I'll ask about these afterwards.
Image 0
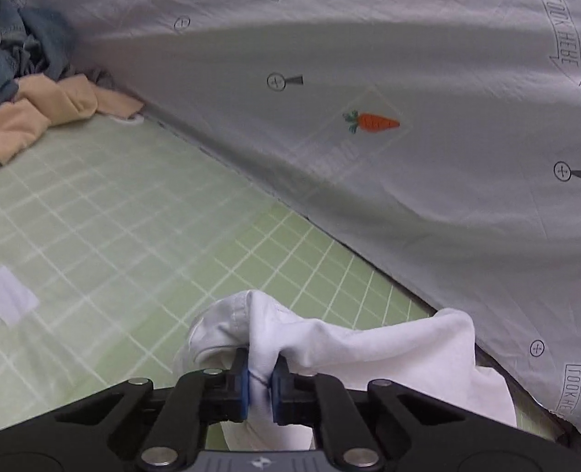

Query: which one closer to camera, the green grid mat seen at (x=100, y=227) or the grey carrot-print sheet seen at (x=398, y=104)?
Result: The green grid mat is closer to the camera.
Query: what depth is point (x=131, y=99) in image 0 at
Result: Maybe 548 millimeters.
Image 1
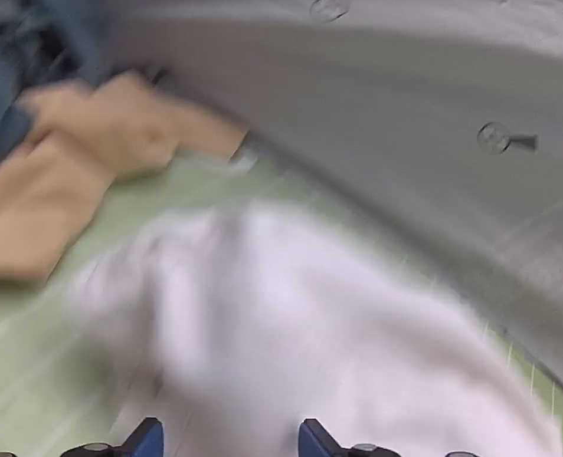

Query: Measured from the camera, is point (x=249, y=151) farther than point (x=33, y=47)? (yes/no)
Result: yes
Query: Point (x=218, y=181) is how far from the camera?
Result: About 431 millimeters.
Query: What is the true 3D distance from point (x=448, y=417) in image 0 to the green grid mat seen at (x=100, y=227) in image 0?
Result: Estimated: 365 millimeters.
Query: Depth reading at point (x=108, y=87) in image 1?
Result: Somewhere near 431 millimeters.
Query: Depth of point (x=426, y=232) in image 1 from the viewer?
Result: 445 millimeters.
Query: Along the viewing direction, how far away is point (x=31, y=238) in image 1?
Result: The depth is 274 millimeters.
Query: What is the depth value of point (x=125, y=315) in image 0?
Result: It's roughly 276 millimeters from the lens.
